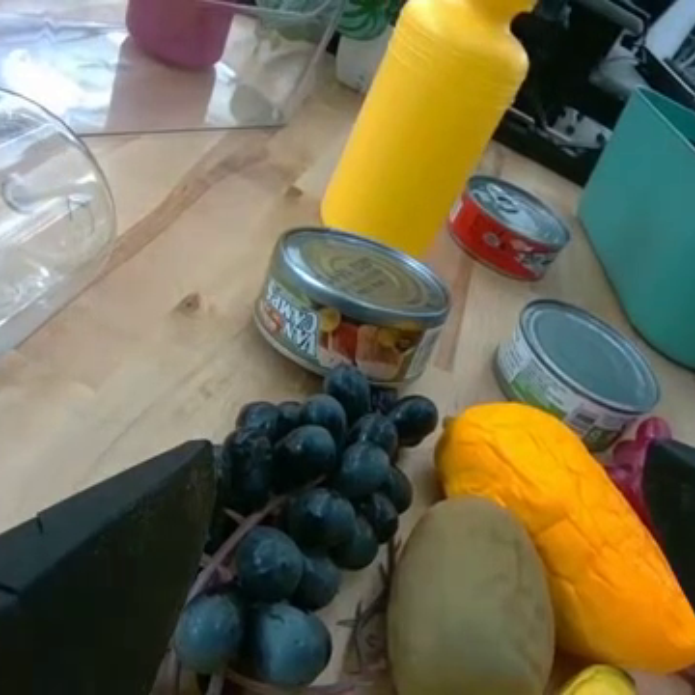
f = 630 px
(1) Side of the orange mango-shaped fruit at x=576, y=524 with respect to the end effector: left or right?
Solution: right
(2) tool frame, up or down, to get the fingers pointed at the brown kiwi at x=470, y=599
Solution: down
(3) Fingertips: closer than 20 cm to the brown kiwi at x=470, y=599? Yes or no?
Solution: yes
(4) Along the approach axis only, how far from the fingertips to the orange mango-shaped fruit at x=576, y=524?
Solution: 0.082 m
